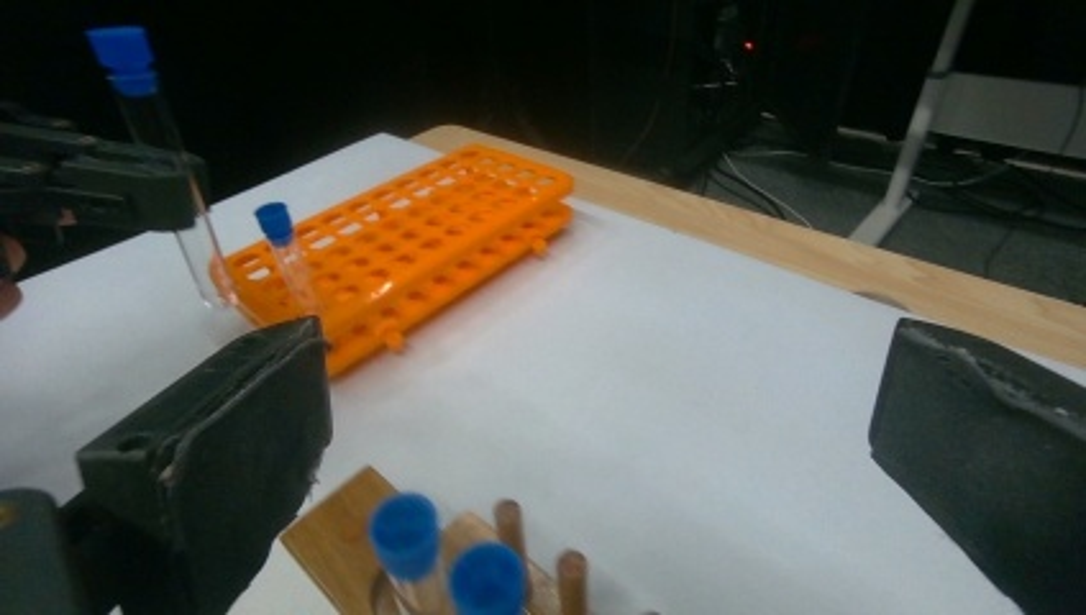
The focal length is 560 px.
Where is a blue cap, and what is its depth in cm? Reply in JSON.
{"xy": [405, 531], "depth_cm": 12.9}
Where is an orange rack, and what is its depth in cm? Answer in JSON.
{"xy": [413, 242], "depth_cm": 37.5}
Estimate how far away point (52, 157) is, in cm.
21.8
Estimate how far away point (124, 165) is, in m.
0.206
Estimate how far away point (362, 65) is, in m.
1.312
